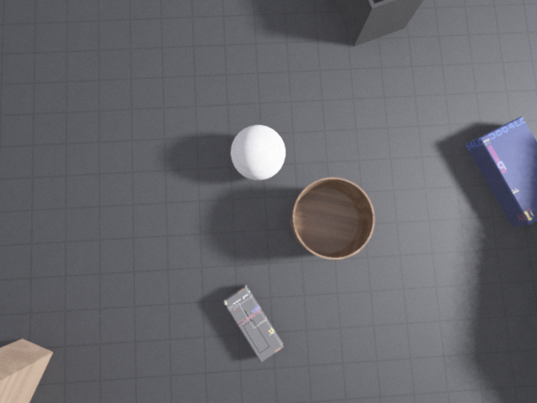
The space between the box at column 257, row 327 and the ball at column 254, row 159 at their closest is 7.8 cm.
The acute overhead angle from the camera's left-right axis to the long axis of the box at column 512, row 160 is 63 degrees.
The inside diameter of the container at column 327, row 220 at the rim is 5.3 cm.
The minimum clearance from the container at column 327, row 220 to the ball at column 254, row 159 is 2.4 cm.
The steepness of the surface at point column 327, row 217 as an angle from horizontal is 0 degrees.
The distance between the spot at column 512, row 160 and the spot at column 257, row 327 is 22.6 cm.
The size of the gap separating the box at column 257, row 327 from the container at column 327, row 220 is 5.0 cm.
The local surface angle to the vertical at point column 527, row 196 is 90 degrees.
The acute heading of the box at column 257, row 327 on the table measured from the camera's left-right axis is 57 degrees.
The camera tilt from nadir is 7 degrees.
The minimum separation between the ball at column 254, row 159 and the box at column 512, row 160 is 14.8 cm.
